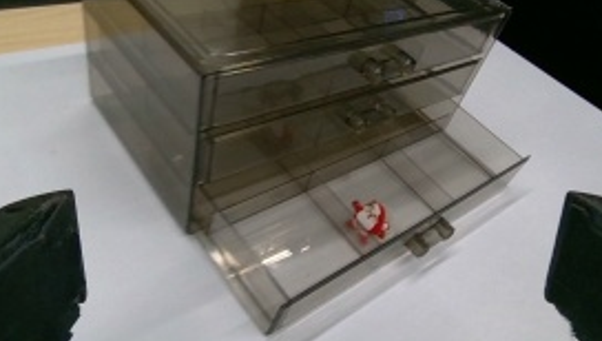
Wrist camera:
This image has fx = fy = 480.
- open drawer position in the image: column 335, row 238
